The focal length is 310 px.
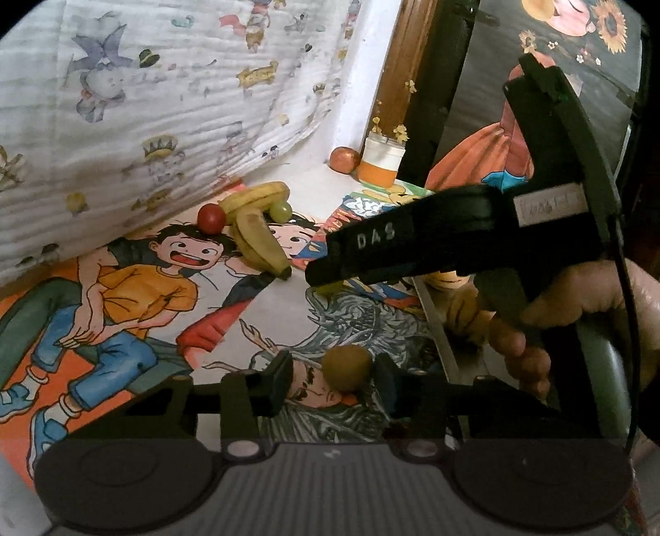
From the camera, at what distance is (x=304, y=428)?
13.8cm

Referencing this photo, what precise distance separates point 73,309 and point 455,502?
0.721 ft

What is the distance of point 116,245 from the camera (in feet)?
0.69

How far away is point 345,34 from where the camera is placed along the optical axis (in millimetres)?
389

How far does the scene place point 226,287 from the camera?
22.0cm

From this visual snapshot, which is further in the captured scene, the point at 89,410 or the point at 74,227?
the point at 74,227

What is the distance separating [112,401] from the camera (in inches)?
4.48

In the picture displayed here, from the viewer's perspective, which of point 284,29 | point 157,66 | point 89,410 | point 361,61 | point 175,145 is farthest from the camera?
point 361,61

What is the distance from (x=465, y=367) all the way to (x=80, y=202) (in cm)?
29.9

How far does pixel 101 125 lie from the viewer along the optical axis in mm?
134

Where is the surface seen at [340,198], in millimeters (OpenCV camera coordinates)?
(13, -142, 481)

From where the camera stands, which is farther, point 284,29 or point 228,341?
point 284,29

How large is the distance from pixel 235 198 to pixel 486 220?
0.842 ft

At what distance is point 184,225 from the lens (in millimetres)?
273

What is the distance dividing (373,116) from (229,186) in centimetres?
43.6

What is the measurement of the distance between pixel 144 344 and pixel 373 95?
683mm

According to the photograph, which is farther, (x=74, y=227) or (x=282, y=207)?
(x=282, y=207)

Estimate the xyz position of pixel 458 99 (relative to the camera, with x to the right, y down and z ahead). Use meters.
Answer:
(0.362, -0.538, 0.710)

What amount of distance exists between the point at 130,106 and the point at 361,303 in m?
0.23

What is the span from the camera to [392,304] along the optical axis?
0.26m

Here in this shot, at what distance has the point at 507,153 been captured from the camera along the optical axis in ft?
2.42

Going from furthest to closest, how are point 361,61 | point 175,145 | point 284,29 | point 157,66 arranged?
point 361,61, point 284,29, point 175,145, point 157,66

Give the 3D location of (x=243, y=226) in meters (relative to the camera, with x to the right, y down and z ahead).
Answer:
(-0.076, -0.051, 0.250)
